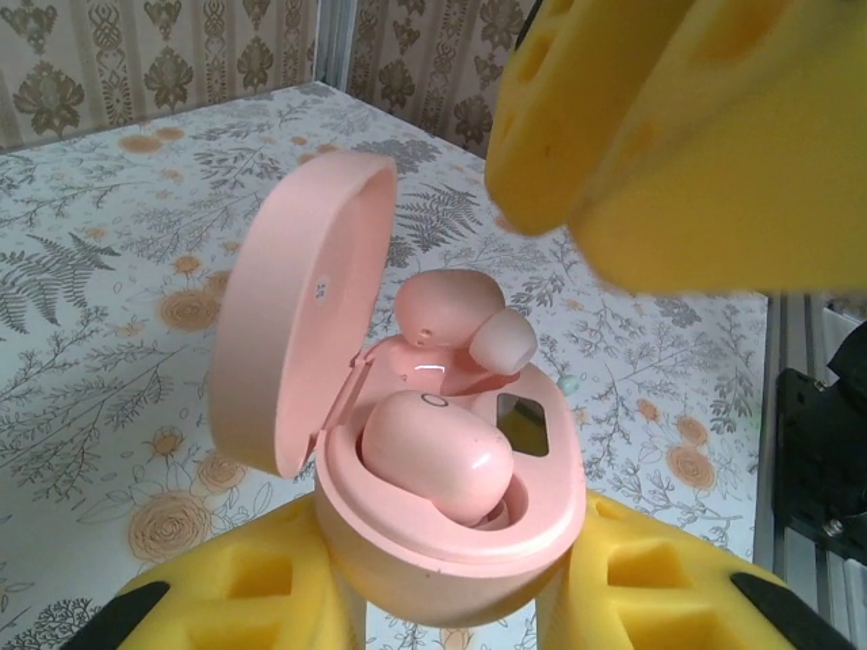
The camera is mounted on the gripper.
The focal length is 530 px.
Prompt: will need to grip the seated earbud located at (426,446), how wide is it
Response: 1.3 centimeters

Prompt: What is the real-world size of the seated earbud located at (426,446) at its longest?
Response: 2.0 centimeters

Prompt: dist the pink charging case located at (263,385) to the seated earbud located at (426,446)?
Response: 2.1 centimeters

